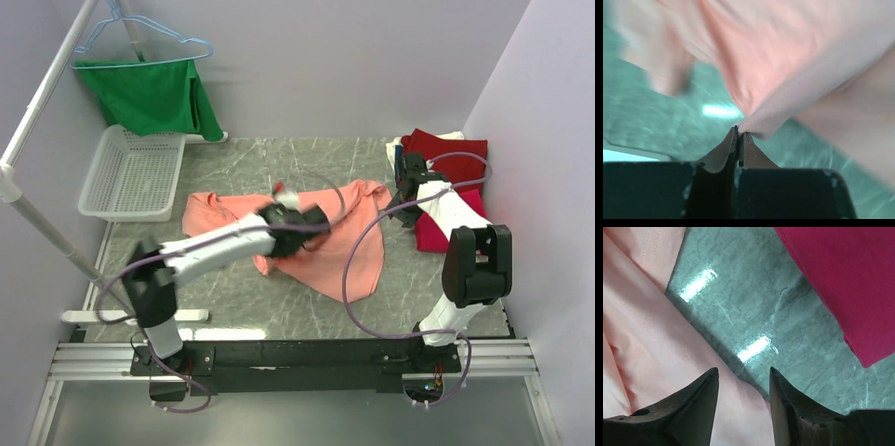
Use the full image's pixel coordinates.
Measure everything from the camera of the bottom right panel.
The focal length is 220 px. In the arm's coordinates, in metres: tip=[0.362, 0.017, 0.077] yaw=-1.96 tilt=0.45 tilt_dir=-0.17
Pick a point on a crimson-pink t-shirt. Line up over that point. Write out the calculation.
Crimson-pink t-shirt: pixel (858, 269)
Spot straight below the gripper: (753, 336)
Error right in the picture: about 0.072 m
Error up in the picture: about 0.065 m
Picture right, in the arm's axes = (cos(yaw), sin(yaw)) = (cos(-1.96), sin(-1.96)) = (-0.379, -0.925)
Picture up, in the arm's axes = (-sin(yaw), cos(yaw)) = (0.925, -0.379)
Move = error right * picture right + error up * picture up = 0.072 * (-0.379, -0.925) + 0.065 * (0.925, -0.379) = (0.033, -0.091) m
Goal = tip + move = (0.362, 0.017) + (0.033, -0.091) = (0.395, -0.074) m
Length of the move = sqrt(0.033^2 + (-0.091)^2) = 0.097 m
Already lined up (within 0.02 m)? 0.097 >= 0.02, so no
